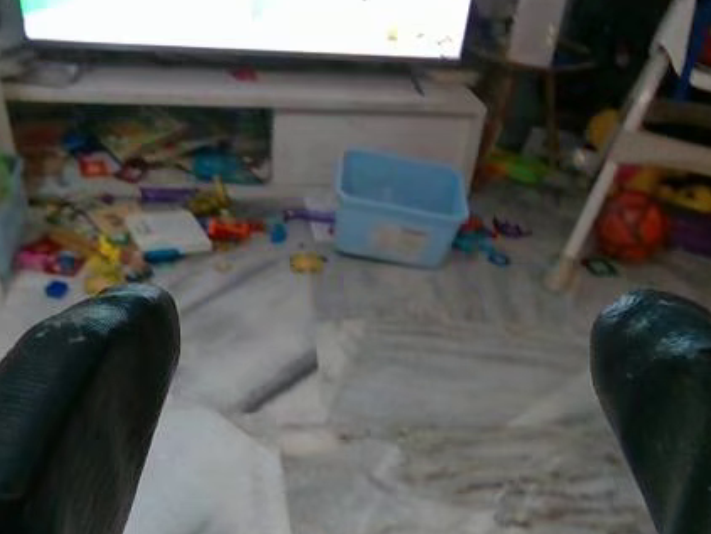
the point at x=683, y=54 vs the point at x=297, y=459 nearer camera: point at x=297, y=459
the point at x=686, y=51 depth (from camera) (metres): 1.50
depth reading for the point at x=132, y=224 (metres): 1.62
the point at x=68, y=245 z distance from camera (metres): 1.56
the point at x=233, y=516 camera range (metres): 1.02
